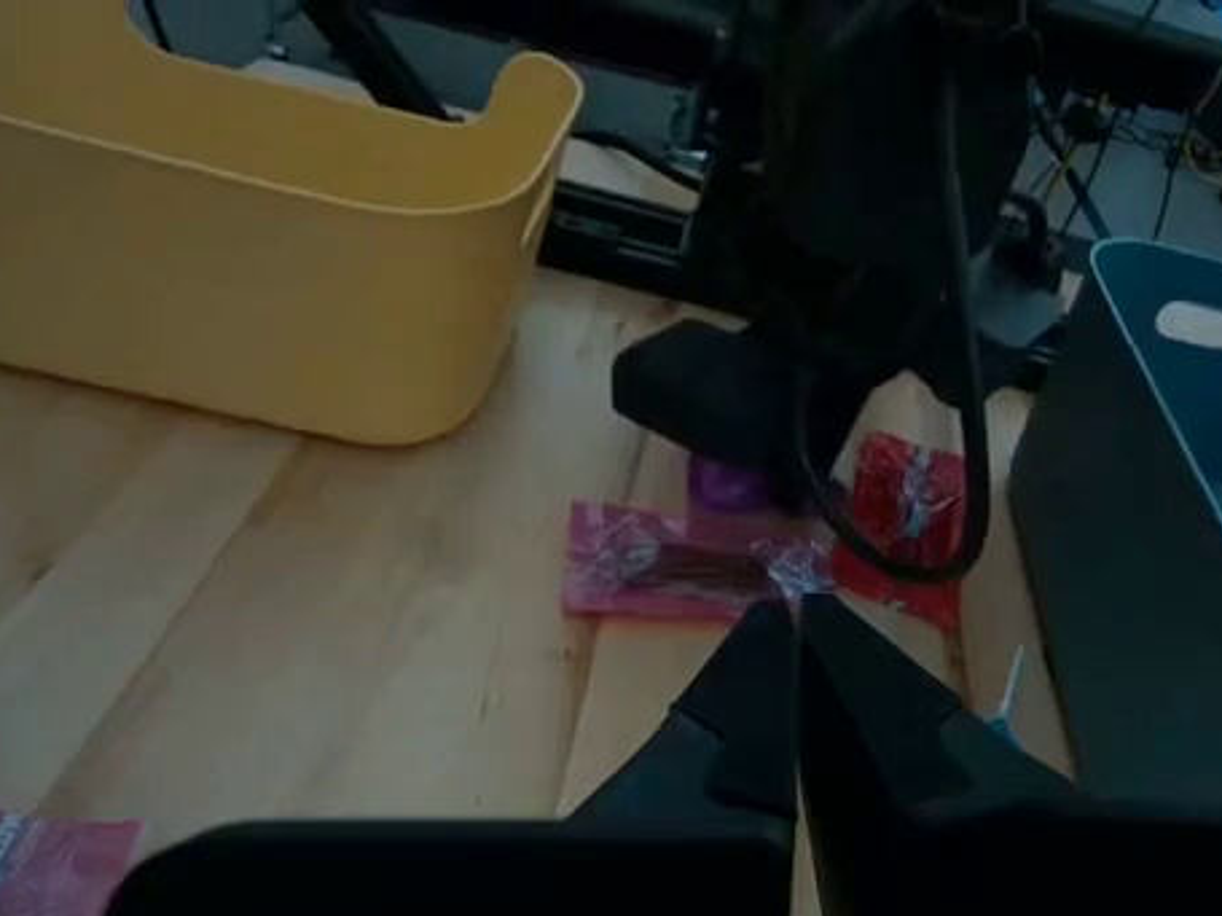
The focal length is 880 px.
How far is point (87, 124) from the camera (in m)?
0.416
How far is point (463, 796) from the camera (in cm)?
26.3
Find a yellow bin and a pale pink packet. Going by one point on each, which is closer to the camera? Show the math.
Yellow bin: at (130, 218), depth ≈ 28.1 cm
Pale pink packet: at (662, 565), depth ≈ 34.5 cm
Compare the depths: 28.1 < 34.5
Answer: yellow bin
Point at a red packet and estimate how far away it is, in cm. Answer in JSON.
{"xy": [906, 500], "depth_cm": 40.6}
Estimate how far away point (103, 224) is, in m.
0.284
